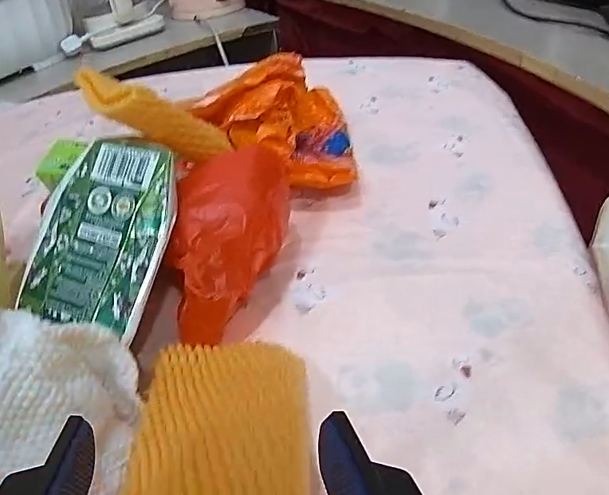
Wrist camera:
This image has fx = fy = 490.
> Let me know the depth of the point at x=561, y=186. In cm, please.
58.7 cm.
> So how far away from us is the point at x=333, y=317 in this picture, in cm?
24.4 cm.
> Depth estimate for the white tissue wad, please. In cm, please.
14.8 cm.
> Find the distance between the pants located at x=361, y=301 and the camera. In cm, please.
I can't spot any pants.
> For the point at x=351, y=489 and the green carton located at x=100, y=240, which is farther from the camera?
The green carton located at x=100, y=240.
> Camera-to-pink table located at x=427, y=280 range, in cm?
26.0 cm.
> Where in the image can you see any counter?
x=523, y=9
